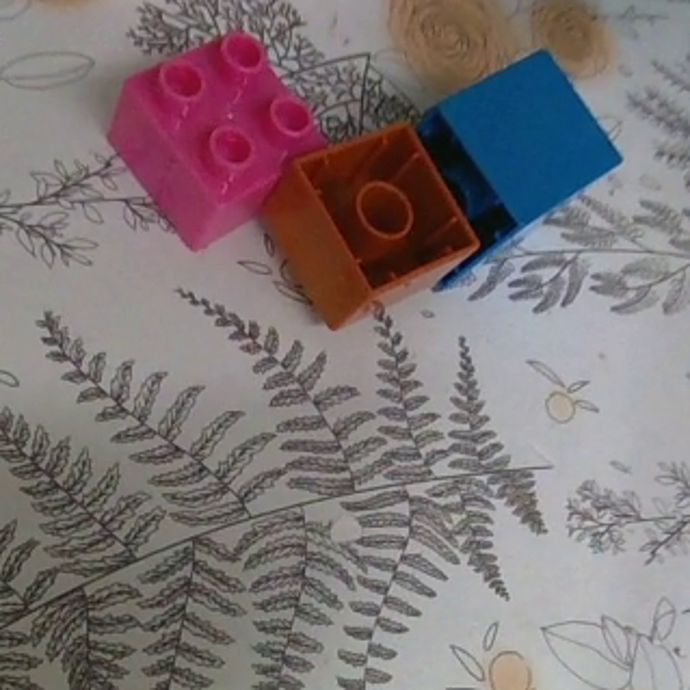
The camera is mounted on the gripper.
Edge to edge, the pink brick spans 36 millimeters.
